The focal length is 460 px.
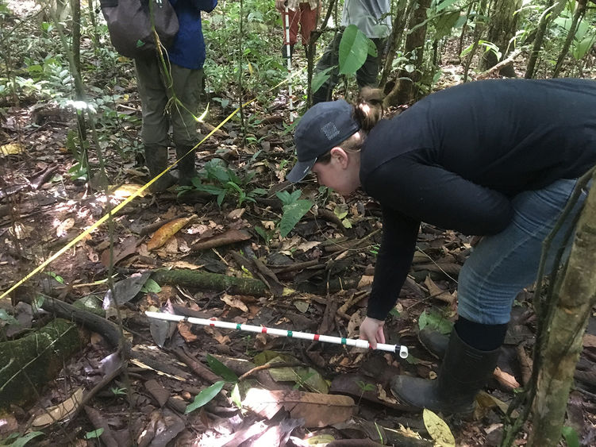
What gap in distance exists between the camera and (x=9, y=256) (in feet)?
10.0

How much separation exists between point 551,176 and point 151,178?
10.3 ft

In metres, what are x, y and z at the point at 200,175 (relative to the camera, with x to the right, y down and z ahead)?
(-0.84, -0.42, 3.99)

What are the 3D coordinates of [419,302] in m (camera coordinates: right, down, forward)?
(0.74, 0.49, 2.85)

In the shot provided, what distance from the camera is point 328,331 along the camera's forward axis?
8.65 feet

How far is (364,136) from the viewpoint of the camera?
1.78 meters

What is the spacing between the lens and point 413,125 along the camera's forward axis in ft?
5.26

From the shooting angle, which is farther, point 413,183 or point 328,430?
point 328,430

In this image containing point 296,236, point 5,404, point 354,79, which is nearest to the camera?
point 5,404

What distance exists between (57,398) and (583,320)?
7.03 feet

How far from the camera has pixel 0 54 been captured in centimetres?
212

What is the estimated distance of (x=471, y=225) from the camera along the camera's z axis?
1653mm

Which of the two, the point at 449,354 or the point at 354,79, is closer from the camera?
the point at 449,354

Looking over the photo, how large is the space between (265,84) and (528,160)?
463 centimetres

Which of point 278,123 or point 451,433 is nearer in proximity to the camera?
point 451,433

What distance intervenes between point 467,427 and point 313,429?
0.73 metres

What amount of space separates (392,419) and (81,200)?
9.41 feet

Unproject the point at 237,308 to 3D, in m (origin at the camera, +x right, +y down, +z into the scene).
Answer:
(-0.37, 0.52, 2.82)

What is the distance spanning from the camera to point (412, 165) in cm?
156

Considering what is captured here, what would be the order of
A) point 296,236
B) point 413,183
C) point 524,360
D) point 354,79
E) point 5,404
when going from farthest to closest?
point 354,79, point 296,236, point 524,360, point 5,404, point 413,183

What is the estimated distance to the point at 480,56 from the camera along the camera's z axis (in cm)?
572

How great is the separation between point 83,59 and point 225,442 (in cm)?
591

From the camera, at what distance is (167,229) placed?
3367 millimetres
